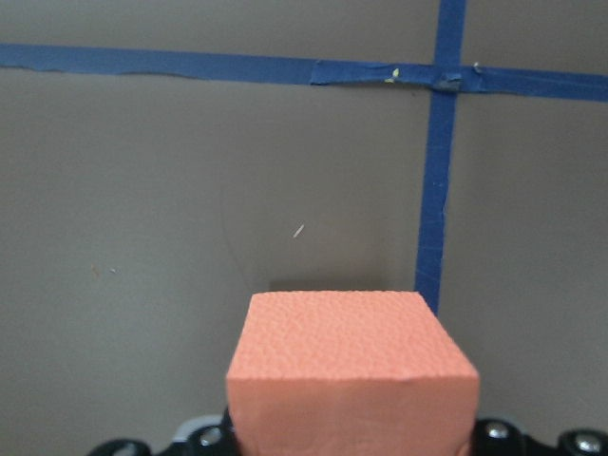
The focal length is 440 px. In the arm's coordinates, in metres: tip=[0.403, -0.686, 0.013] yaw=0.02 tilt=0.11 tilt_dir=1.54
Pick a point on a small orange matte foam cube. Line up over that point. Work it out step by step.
Small orange matte foam cube: at (338, 372)
Going straight down, the gripper lands at: (338, 388)
Error right in the image ≈ -0.004 m
Error up in the image ≈ 0.022 m
Image right, in the arm's axes = (cos(yaw), sin(yaw)) = (cos(0.02), sin(0.02)) = (1.000, 0.020)
Image up, in the arm's axes = (-sin(yaw), cos(yaw)) = (-0.020, 1.000)
Move = error right × image right + error up × image up = -0.004 × (1.000, 0.020) + 0.022 × (-0.020, 1.000) = (-0.004, 0.022) m
Target = tip + move = (0.403, -0.686) + (-0.004, 0.022) = (0.399, -0.664) m
Distance to move = √((-0.004)² + 0.022²) = 0.022 m
Lined up before moving (within 0.02 m)? 0.022 ≥ 0.02, so no
